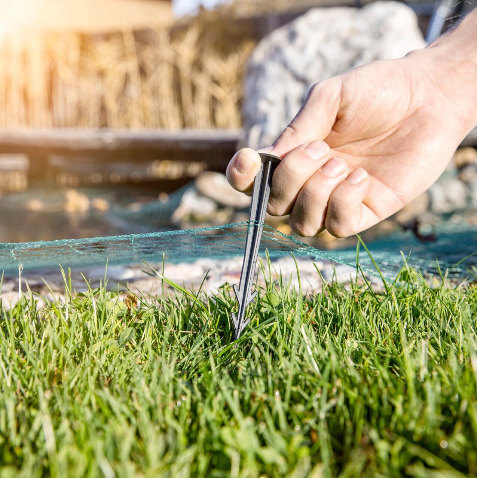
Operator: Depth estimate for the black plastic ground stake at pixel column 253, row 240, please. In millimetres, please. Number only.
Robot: 515
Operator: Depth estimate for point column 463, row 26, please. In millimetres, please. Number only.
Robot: 631
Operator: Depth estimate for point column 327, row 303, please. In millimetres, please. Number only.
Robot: 563
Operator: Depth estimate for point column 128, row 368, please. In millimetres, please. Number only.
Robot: 490
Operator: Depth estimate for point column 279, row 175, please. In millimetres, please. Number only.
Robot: 547
